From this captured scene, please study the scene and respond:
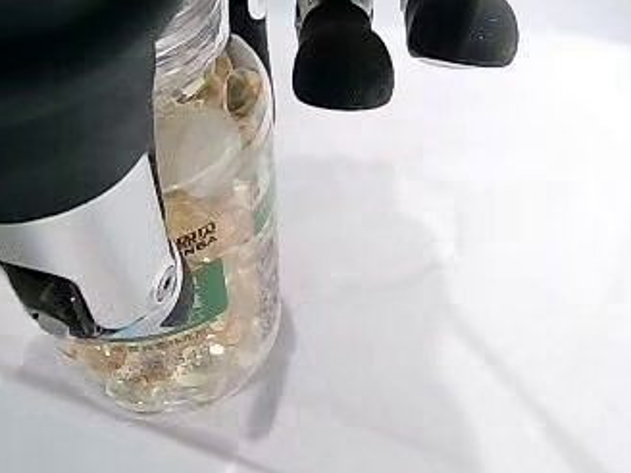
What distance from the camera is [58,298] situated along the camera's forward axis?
0.080 meters

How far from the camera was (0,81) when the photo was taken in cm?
4.8

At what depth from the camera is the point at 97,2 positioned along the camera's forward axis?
49 millimetres

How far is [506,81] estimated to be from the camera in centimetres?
35.9

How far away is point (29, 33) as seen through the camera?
47 millimetres

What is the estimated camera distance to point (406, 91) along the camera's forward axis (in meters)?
0.350

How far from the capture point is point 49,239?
0.230ft

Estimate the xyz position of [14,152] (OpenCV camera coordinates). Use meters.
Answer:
(-0.030, -0.008, 0.057)

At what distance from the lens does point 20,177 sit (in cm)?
6.0

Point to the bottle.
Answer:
(201, 287)
